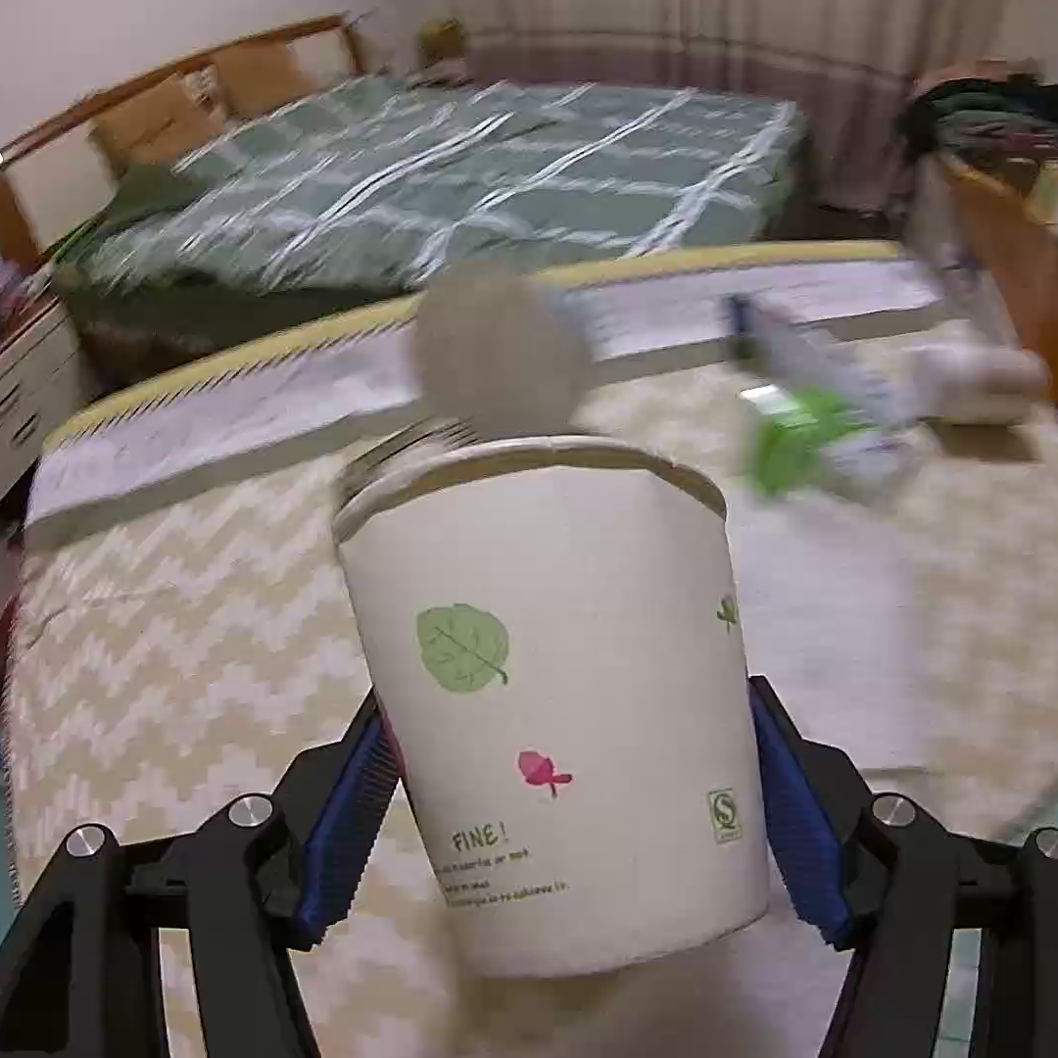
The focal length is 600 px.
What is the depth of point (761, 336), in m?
0.302
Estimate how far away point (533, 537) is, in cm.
8.6
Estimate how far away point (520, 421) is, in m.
0.239
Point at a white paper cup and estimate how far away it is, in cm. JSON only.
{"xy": [544, 594], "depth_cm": 8.4}
